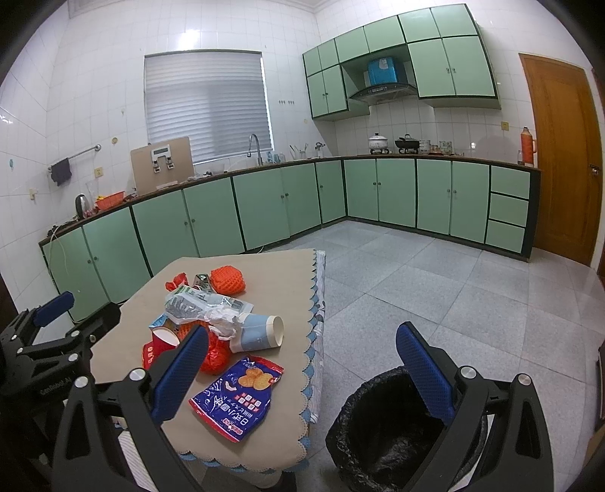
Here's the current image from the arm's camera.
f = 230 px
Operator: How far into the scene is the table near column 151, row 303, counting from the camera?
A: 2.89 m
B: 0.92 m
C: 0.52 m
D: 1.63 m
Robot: C
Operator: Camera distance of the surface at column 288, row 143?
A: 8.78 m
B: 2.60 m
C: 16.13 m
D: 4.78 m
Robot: B
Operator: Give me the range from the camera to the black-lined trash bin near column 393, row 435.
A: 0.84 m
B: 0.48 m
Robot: B
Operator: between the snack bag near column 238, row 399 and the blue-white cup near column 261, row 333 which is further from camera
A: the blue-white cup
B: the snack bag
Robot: A
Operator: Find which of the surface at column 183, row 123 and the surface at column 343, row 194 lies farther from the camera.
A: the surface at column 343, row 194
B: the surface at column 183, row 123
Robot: A
